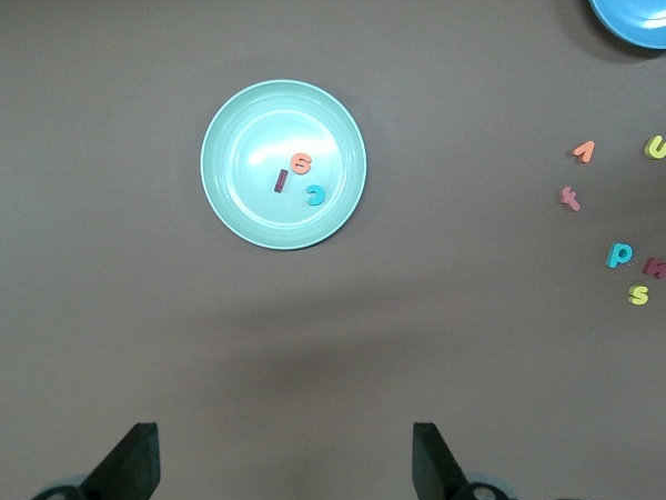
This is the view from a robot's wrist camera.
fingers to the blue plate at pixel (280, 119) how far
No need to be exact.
43 cm
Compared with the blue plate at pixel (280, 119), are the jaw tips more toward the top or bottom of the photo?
bottom
